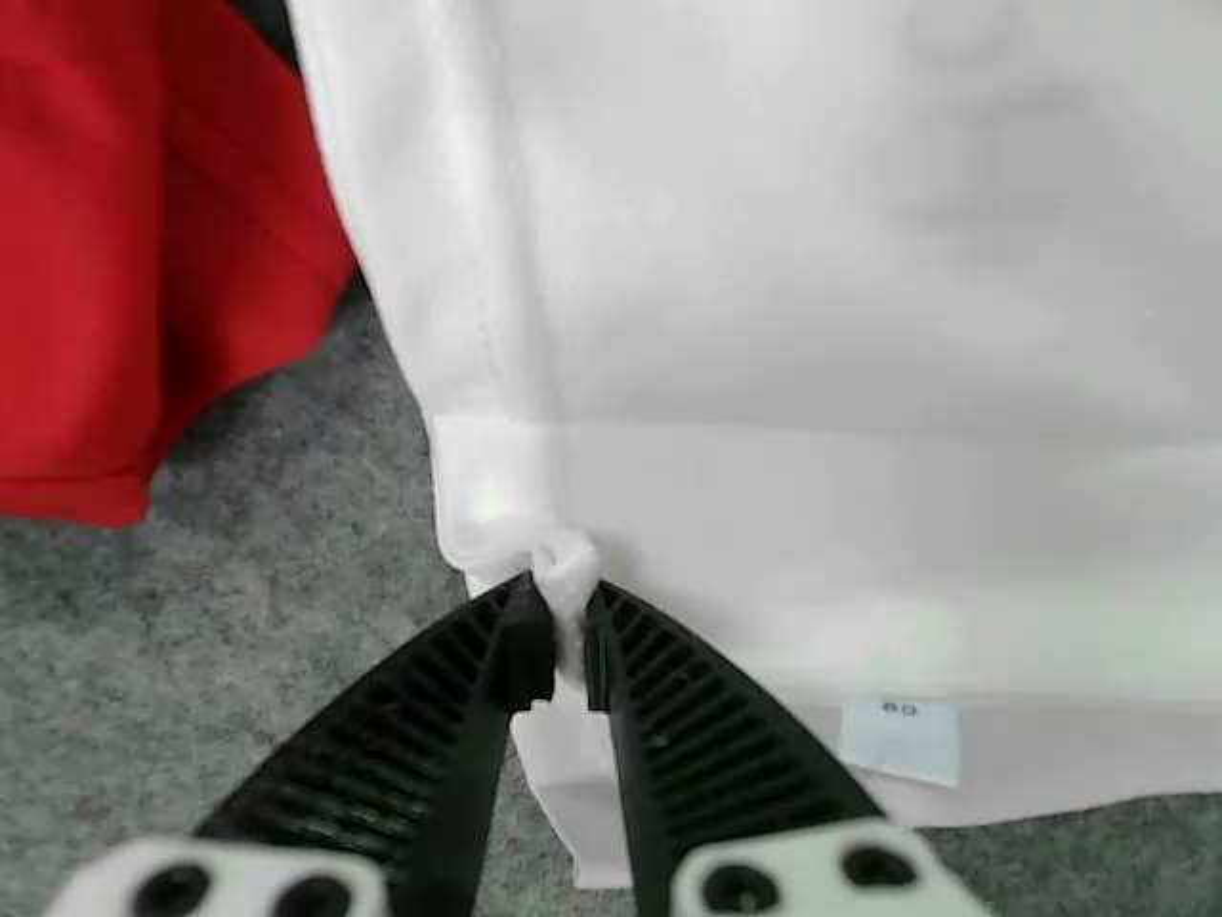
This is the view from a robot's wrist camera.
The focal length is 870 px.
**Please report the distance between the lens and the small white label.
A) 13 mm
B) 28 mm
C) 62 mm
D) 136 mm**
D

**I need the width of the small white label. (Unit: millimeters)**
12 mm

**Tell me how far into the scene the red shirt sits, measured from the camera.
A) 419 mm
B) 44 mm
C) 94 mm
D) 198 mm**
C

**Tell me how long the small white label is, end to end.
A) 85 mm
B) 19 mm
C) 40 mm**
B

